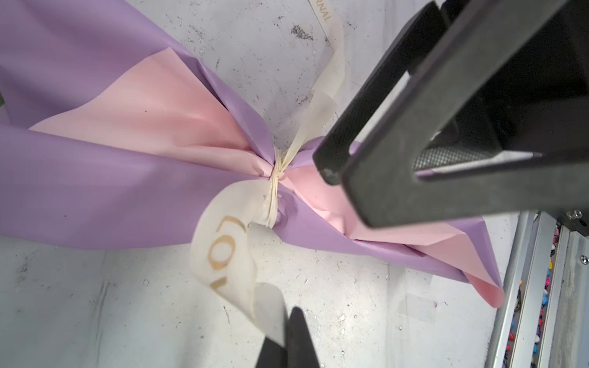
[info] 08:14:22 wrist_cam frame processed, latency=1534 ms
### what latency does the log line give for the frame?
1534 ms

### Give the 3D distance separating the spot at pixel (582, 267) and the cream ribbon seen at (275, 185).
~380 millimeters

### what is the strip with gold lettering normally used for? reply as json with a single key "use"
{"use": "tying and decorating gifts or bouquets"}

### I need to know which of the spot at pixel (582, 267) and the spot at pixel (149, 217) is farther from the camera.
Farther: the spot at pixel (582, 267)

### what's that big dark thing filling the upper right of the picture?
it's a black, angular frame-like piece that looks like part of the gripper.

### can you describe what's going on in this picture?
a bundle of purple and pink wrapping sheets lies on a scuffed white surface, gathered in the middle and tied with a cream ribbon. black gripper parts reach in from the upper right and the bottom, and there are metal rails along the right edge.

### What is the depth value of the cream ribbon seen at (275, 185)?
The cream ribbon seen at (275, 185) sits about 189 millimeters away.

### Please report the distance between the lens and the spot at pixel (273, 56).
It's about 283 millimeters away.

